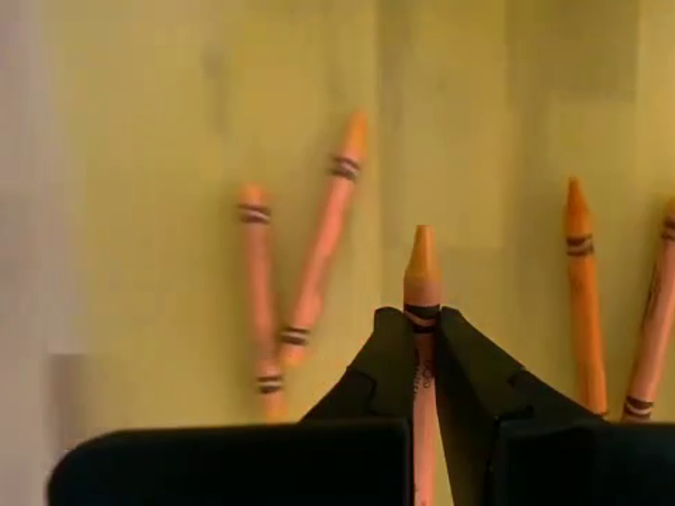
the depth at pixel (613,343)? A rough figure will do.
15 cm
I need to know: is pixel (283,45) over 20 cm from the camera?
no
Looking at this photo, is pixel (42,450) or pixel (668,31) farther from where the picture was taken?
pixel (42,450)
How far does the camera sit from pixel (328,373)? A rough figure will do.
17 cm
